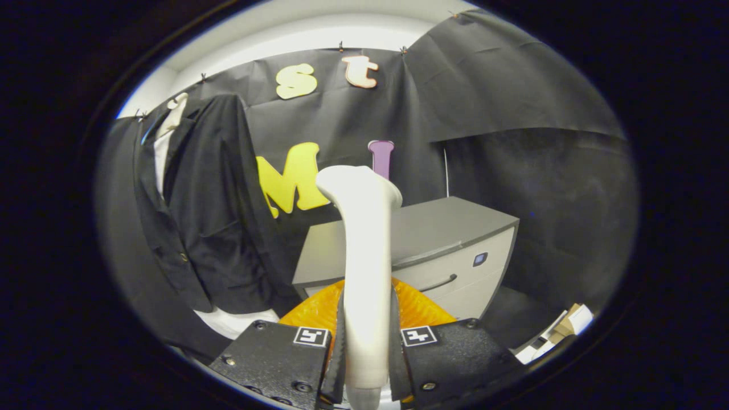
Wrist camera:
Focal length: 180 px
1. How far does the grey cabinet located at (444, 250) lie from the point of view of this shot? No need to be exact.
13 inches.
